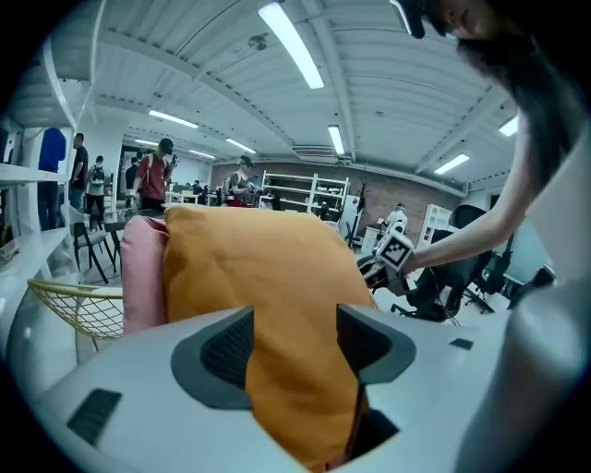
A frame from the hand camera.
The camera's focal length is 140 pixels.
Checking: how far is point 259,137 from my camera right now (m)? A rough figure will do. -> Around 3.7 meters
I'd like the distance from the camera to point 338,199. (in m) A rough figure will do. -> Around 3.9 meters
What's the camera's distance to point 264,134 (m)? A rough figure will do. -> Around 3.5 meters
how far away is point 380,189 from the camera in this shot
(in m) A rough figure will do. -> Around 3.7 meters
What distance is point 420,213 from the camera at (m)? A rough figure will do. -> Around 3.4 meters
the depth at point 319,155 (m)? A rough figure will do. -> Around 3.8 meters
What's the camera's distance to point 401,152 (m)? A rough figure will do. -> Around 2.8 meters
